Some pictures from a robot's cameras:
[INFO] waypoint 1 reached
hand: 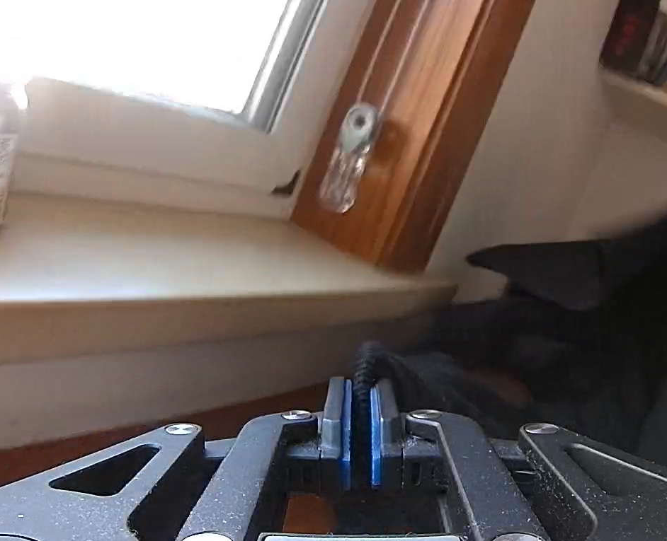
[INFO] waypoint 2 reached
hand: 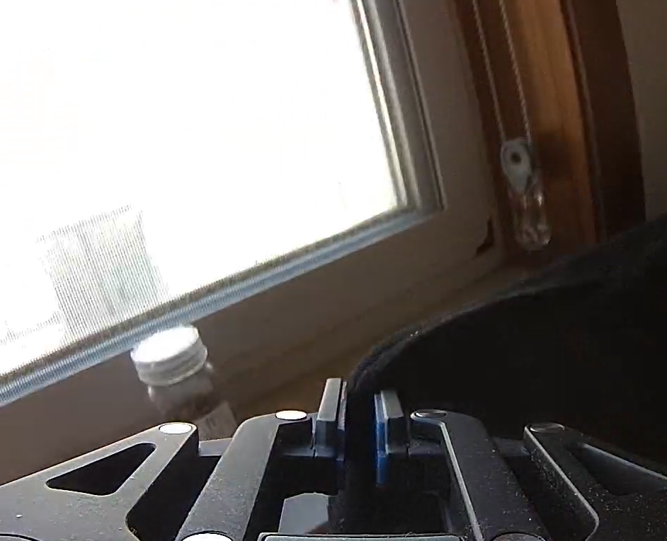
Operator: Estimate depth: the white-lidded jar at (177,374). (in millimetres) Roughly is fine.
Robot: 275 millimeters
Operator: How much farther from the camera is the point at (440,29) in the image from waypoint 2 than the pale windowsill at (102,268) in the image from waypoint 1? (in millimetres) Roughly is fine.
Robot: 165 millimeters
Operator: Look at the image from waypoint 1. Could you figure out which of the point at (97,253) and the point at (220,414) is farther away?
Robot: the point at (220,414)
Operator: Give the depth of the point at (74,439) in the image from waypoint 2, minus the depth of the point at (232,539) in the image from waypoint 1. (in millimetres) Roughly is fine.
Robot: 240 millimeters
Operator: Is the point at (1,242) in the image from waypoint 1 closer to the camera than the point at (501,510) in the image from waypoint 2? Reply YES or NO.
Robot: NO
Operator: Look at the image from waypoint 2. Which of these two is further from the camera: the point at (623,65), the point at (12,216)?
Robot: the point at (623,65)
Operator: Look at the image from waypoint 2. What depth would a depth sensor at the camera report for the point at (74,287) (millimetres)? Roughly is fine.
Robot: 325 millimeters
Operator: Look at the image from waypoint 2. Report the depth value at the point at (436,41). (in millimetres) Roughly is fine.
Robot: 409 millimeters
